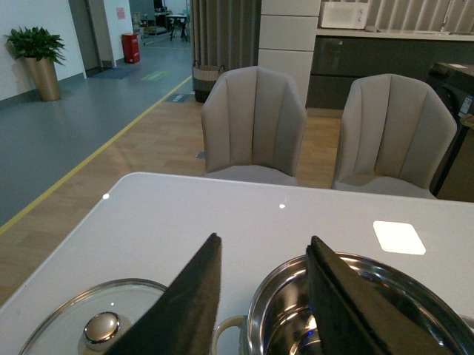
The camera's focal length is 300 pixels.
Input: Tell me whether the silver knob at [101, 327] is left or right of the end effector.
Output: left
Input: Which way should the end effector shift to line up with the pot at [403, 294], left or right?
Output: right
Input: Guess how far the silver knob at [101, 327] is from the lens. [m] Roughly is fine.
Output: 0.37
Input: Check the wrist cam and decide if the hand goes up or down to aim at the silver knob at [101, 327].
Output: down
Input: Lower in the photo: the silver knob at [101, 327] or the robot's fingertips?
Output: the silver knob at [101, 327]
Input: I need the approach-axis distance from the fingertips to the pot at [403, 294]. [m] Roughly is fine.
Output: 0.16
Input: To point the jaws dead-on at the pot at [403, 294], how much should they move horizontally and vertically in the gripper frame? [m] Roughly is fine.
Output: right 0.19 and down 0.23
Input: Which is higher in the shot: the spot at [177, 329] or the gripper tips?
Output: the gripper tips
